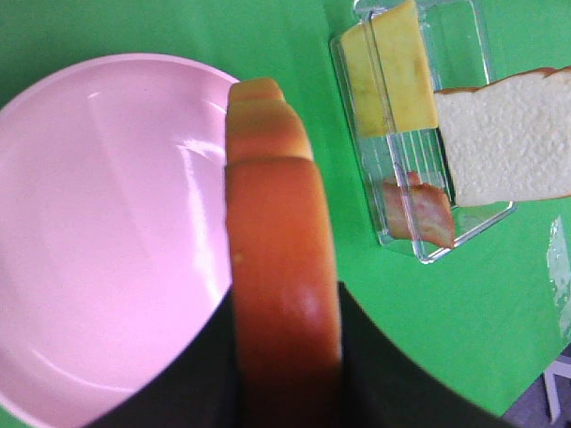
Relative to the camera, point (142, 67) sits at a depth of 10.0 in.
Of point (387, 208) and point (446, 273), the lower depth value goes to point (387, 208).
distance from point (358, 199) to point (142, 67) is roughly 7.6 in
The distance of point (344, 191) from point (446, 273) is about 5.6 in.
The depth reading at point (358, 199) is 14.6 in.
